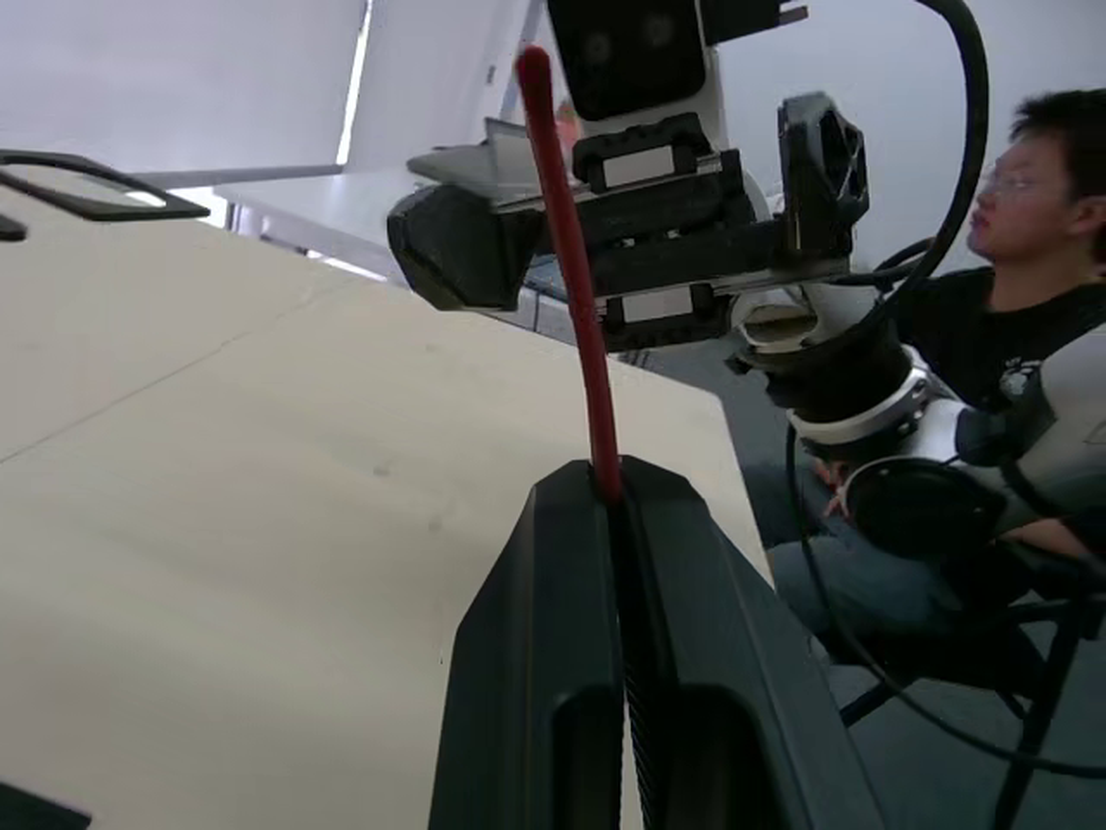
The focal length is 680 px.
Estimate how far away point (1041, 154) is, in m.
0.906
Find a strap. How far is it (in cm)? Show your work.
Position in the image: (571, 260)
Opposite edges: (529, 45), (616, 498)
Apparent size = √((616 - 529)² + (498 - 45)²) = 461 px
Real size ≈ 5.0 cm
Distance = focal length × real size / apparent size = 680 × 5.0 / 461 = 7.4 cm
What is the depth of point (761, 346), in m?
0.293
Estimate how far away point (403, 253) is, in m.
0.155
